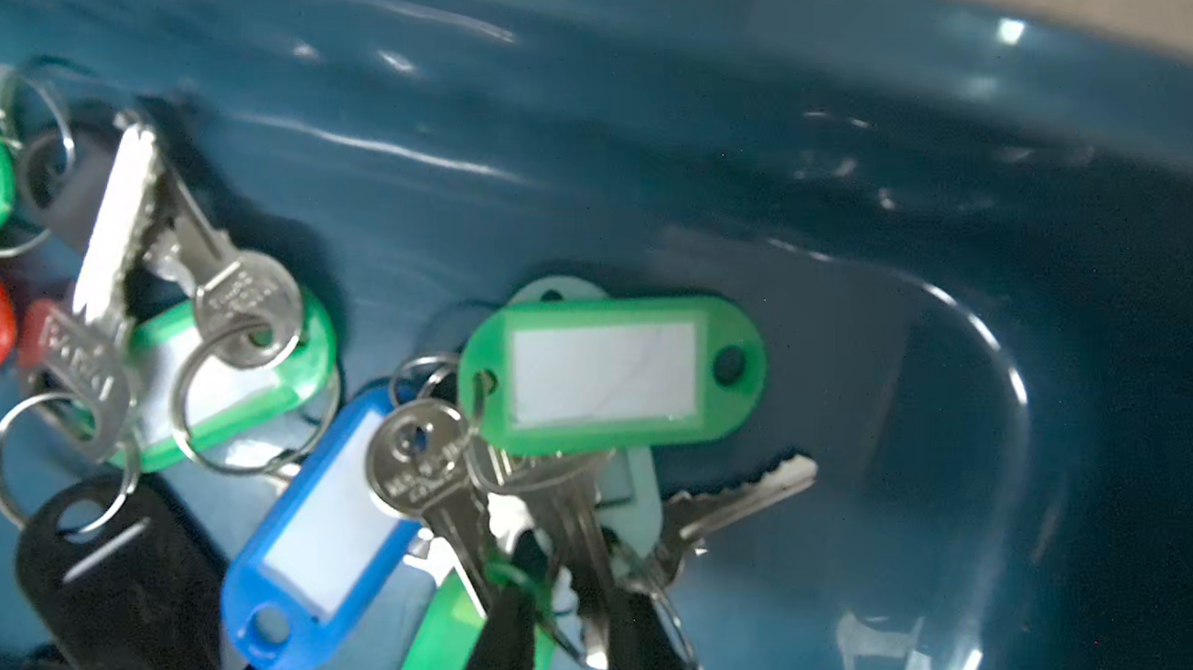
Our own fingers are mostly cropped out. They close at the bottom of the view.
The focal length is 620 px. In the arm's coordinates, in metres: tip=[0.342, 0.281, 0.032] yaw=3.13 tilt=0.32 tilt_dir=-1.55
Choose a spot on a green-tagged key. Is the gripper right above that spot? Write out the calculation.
Green-tagged key: pixel (438, 655)
Going straight down, the gripper lands at: (574, 624)
Offset right in the picture ≈ -0.024 m
Offset up in the picture ≈ -0.010 m
Picture right, in the arm's axes = (cos(yaw), sin(yaw)) = (cos(3.13), sin(3.13)) = (-1.000, 0.012)
Picture up, in the arm's axes = (-sin(yaw), cos(yaw)) = (-0.012, -1.000)
Move = offset right · picture right + offset up · picture up = -0.024 · (-1.000, 0.012) + (-0.010) · (-0.012, -1.000) = (0.024, 0.010) m
Goal = tip + move = (0.342, 0.281) + (0.024, 0.010) = (0.366, 0.291) m
Length of the move = √(0.024² + 0.010²) = 0.026 m
Lined up (within 0.02 m)? 0.026 ≥ 0.02, so no
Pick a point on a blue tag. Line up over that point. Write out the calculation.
Blue tag: pixel (310, 571)
Going straight down, the gripper lands at: (574, 624)
Offset right in the picture ≈ -0.045 m
Offset up in the picture ≈ 0.003 m
Picture right, in the arm's axes = (cos(yaw), sin(yaw)) = (cos(3.13), sin(3.13)) = (-1.000, 0.012)
Picture up, in the arm's axes = (-sin(yaw), cos(yaw)) = (-0.012, -1.000)
Move = offset right · picture right + offset up · picture up = -0.045 · (-1.000, 0.012) + 0.003 · (-0.012, -1.000) = (0.045, -0.004) m
Goal = tip + move = (0.342, 0.281) + (0.045, -0.004) = (0.387, 0.277) m
Length of the move = √(0.045² + (-0.004)²) = 0.045 m
Lined up to begin with (within 0.02 m)? 0.045 ≥ 0.02, so no
